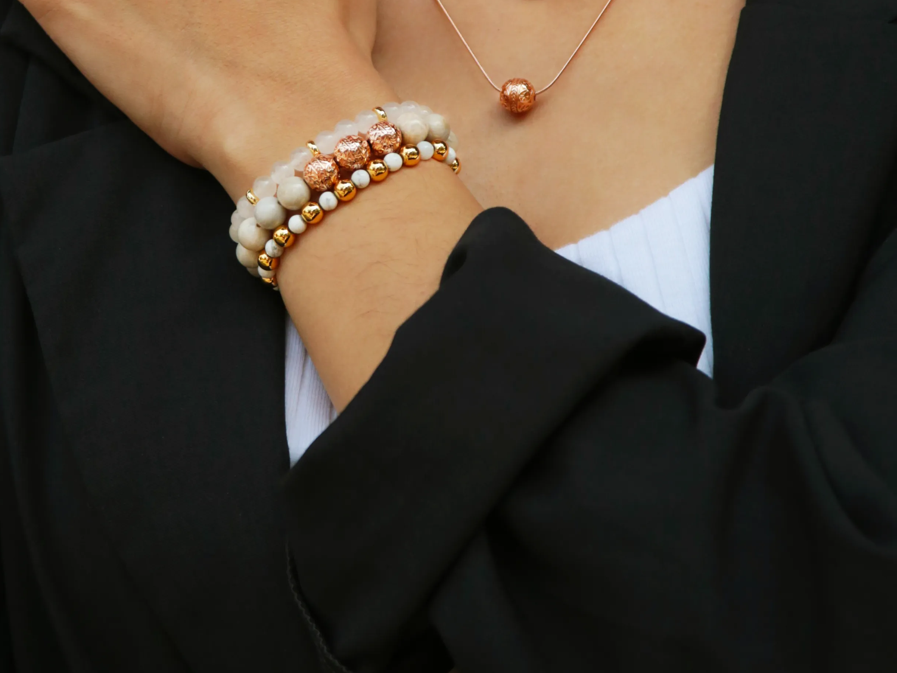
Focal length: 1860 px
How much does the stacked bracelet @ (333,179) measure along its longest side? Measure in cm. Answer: 6.6 cm.
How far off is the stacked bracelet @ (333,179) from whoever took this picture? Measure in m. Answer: 0.512 m.
